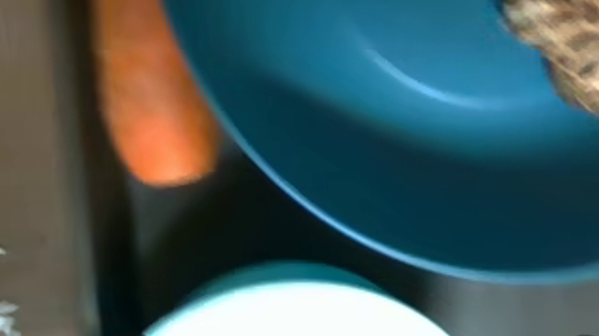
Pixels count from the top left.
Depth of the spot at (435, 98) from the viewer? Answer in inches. Roughly 7.8 inches.
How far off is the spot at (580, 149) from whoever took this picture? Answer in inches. Roughly 7.6 inches.
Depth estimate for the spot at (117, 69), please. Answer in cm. Roughly 16.7 centimeters.
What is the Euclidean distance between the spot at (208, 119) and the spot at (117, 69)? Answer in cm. Roughly 2.7 centimeters.
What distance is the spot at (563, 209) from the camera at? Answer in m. Roughly 0.181 meters.
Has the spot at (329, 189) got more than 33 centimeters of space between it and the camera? No.
